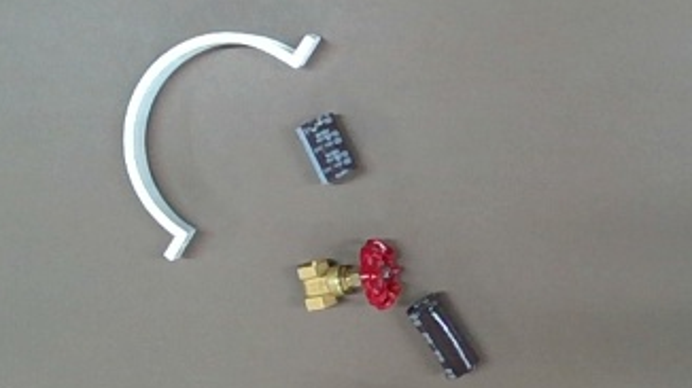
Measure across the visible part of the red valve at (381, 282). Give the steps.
True size: about 4.9 cm
Opposite edges: (381, 240), (381, 308)
Size in the image = 308 - 240 = 68 px
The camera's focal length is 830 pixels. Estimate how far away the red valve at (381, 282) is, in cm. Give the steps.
Distance from the camera = focal length * true size / size in the image = 830 * 4.9 / 68 = 59.8 cm
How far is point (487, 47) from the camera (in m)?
0.61
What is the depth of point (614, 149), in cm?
61.9
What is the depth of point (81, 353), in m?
0.65
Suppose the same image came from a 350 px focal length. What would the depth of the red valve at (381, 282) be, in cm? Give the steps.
Distance from the camera = focal length * true size / size in the image = 350 * 4.9 / 68 = 25.2 cm
